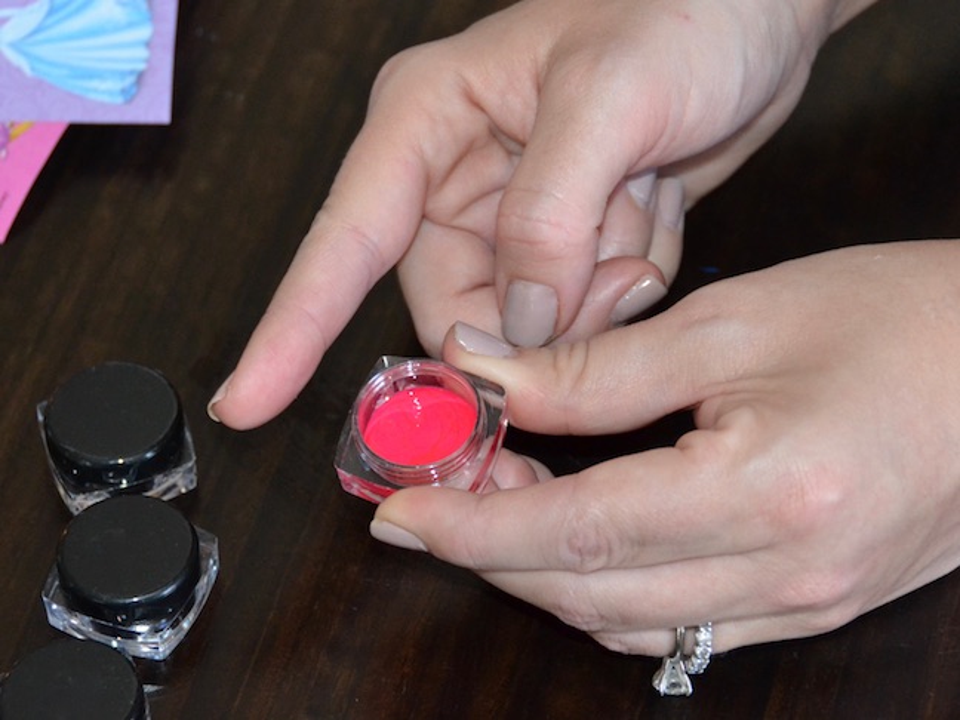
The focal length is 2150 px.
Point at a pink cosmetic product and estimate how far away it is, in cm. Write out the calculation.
Pixel: (421, 430)
Endpoints: (337, 454), (505, 405)
Span in the image = sqrt((505 - 337)^2 + (454 - 405)^2) = 175 px
Physical span: about 3.5 cm
Depth = focal length * physical span / span in the image = 2150 * 3.5 / 175 = 43.0 cm
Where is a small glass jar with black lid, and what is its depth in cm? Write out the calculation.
Pixel: (131, 575)
Endpoints: (43, 602), (217, 550)
Span in the image = sqrt((217 - 43)^2 + (602 - 550)^2) = 182 px
Physical span: about 3.5 cm
Depth = focal length * physical span / span in the image = 2150 * 3.5 / 182 = 41.3 cm
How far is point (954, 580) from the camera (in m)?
0.432
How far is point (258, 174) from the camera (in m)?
0.485
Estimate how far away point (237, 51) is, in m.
0.510
